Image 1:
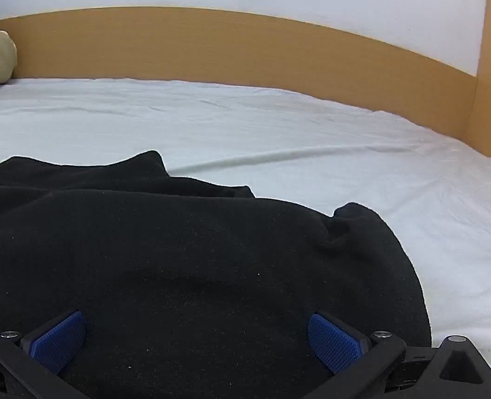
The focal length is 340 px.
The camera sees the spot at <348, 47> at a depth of 88 cm.
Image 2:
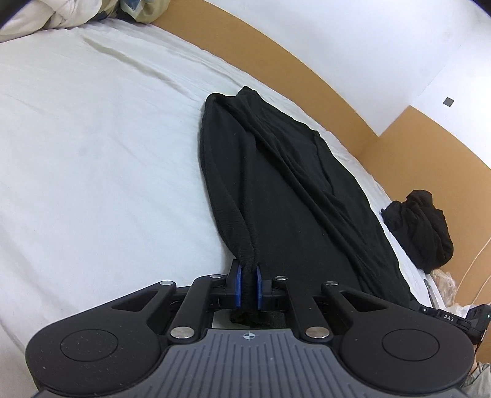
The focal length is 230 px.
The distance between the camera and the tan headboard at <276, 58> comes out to 94 cm.
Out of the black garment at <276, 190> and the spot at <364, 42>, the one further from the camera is the spot at <364, 42>.
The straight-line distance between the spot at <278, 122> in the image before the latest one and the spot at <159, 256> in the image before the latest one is 53 cm.
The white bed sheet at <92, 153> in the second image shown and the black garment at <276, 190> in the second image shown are 22 cm apart.
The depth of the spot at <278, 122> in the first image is 64 cm.
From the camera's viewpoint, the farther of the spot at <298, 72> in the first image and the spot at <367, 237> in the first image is the spot at <298, 72> in the first image.
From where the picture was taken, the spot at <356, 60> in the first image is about 89 cm away.
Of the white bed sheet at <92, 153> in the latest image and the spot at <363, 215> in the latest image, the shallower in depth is the white bed sheet at <92, 153> in the latest image.
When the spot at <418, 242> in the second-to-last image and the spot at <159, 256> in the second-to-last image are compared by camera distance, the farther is the spot at <418, 242> in the second-to-last image.
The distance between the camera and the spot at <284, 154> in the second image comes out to 36 cm.
